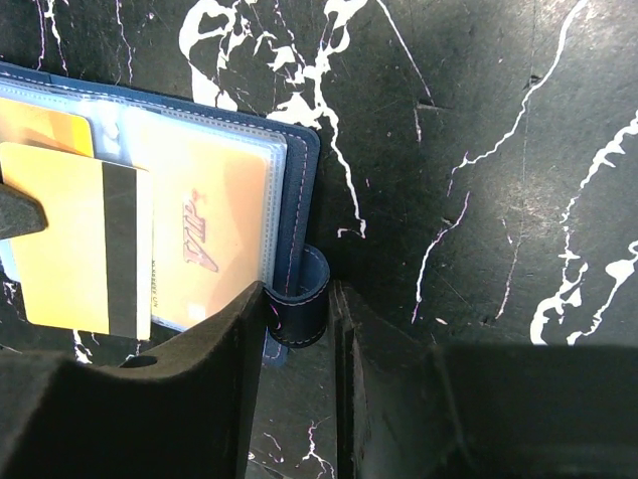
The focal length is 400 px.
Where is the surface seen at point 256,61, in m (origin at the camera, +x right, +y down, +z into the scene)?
(-0.020, -0.056, 0.124)

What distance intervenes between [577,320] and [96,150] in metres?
0.178

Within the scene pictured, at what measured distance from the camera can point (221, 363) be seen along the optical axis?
0.243 ft

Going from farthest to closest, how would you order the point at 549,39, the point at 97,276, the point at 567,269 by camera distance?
the point at 97,276 → the point at 567,269 → the point at 549,39

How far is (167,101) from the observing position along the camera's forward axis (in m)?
0.136

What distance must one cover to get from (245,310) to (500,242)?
83 mm

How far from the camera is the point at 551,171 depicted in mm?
113

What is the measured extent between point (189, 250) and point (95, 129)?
0.176 ft

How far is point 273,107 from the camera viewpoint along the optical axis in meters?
0.128

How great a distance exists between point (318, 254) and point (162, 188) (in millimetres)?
61

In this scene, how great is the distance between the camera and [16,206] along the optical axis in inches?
5.69

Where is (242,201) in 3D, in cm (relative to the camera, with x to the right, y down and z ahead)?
(-2.6, -1.3, 13.5)

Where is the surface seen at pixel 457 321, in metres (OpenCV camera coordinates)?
(0.050, 0.030, 0.143)

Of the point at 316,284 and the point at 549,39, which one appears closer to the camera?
the point at 549,39

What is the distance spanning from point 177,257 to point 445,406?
0.448 ft

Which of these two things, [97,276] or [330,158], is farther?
[97,276]

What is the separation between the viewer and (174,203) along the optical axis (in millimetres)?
143

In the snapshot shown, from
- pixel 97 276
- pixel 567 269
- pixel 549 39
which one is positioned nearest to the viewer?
pixel 549 39

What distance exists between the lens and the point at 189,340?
3.41 inches

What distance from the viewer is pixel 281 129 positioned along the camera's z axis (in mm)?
129

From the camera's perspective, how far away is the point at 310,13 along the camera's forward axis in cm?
11.4

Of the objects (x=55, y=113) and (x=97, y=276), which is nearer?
(x=55, y=113)

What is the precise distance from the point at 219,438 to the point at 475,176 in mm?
99
